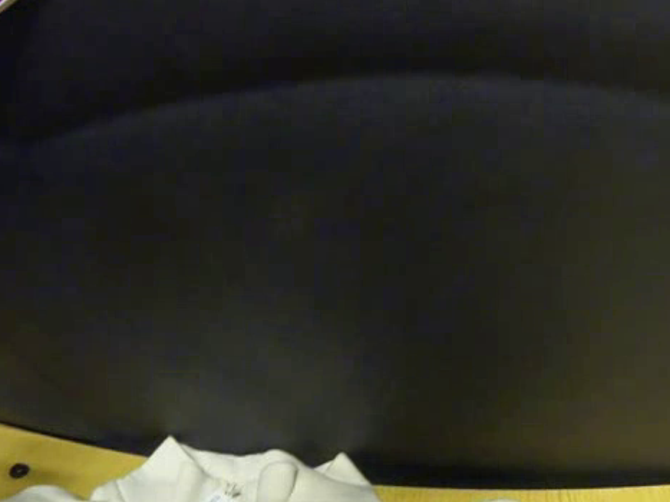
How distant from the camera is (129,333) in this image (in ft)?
0.649

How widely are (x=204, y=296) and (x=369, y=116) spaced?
0.323 ft

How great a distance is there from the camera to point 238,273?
16.6 centimetres

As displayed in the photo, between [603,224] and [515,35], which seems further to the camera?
[603,224]

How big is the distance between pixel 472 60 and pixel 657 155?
0.061m

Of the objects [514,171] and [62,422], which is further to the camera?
[62,422]

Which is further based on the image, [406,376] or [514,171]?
[406,376]

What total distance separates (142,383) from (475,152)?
0.203 m

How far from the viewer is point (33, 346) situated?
22.7cm

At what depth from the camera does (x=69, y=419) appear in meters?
0.283

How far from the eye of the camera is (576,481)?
20.3 cm

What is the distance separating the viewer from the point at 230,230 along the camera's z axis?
156 millimetres

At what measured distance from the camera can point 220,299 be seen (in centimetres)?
17.5

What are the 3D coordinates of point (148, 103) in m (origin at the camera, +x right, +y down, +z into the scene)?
(-0.060, -0.056, 0.133)

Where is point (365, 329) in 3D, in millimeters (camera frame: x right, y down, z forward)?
(11, 33, 170)

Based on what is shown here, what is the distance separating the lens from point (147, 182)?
150 millimetres

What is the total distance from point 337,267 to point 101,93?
109 millimetres

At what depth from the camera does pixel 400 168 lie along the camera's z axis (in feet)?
0.434

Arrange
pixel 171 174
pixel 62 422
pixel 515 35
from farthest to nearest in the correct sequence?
pixel 62 422, pixel 171 174, pixel 515 35

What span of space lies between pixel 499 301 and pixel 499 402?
2.43 inches

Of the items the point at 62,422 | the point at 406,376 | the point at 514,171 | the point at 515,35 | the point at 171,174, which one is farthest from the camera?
the point at 62,422

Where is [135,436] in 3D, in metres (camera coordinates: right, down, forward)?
(-0.142, 0.130, 0.271)

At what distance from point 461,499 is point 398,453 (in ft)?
0.198
